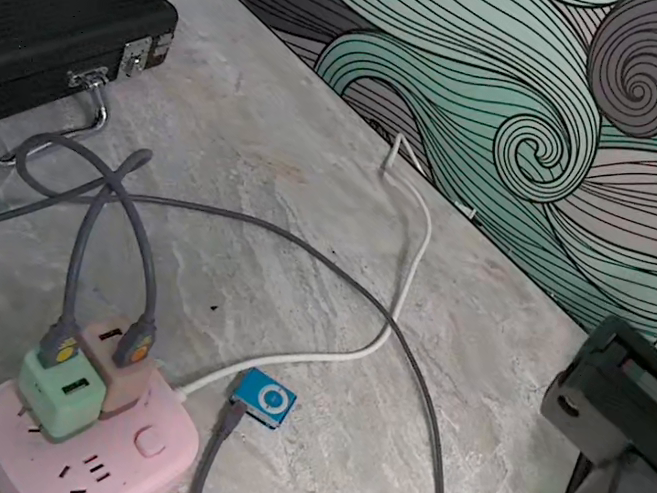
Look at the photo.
Q: The pink power strip at pixel (84, 477) to pixel (26, 324), how far? Report lengths in meters.
A: 0.121 meters
Q: Pixel (488, 216) to pixel (39, 222), how far? Report lengths in meters.
A: 0.488 meters
Q: Pixel (565, 30) to pixel (494, 427), how far? Report lengths in meters.
A: 0.406 meters
Q: Pixel (40, 122) to pixel (340, 152), how far? Report lengths in meters.
A: 0.265 meters
Q: Of pixel (40, 122) and the pink power strip at pixel (84, 477), which one is farther from the camera?
A: Pixel (40, 122)
Q: Say which is nearer to the lens: pixel (565, 30) or pixel (39, 222).
A: Pixel (39, 222)
Q: What is the distance between the camera and pixel (494, 427)? Report lengths in meters.
A: 0.619 meters
Q: Tell me the distance from the viewpoint to pixel (488, 216). Report lengths in meters.
A: 0.856 meters
